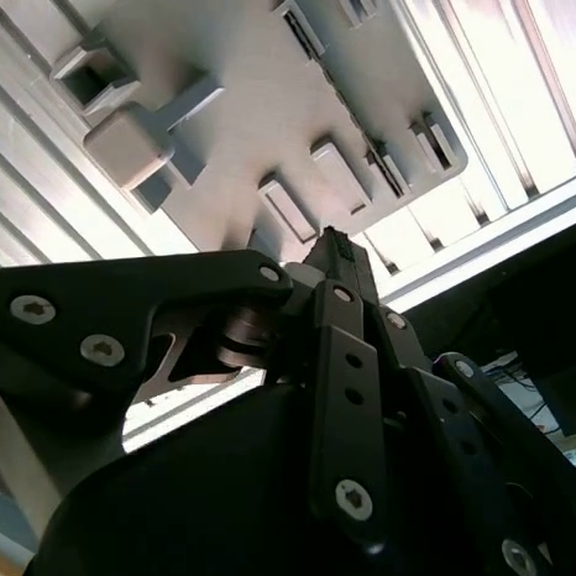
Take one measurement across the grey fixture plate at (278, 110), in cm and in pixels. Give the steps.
Actual span ≈ 16.8 cm
Edge pixels: (181, 140), (416, 59)
Apparent span = sqrt((416 - 181)^2 + (140 - 59)^2) = 249 px
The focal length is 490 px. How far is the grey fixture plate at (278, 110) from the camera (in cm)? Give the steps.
Depth = focal length * actual span / apparent span = 490 * 16.8 / 249 = 33.1 cm
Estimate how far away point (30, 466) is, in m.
0.069
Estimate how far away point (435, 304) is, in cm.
137.4
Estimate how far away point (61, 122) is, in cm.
34.9
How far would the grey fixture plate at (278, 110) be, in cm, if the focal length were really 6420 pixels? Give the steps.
Depth = focal length * actual span / apparent span = 6420 * 16.8 / 249 = 433.2 cm
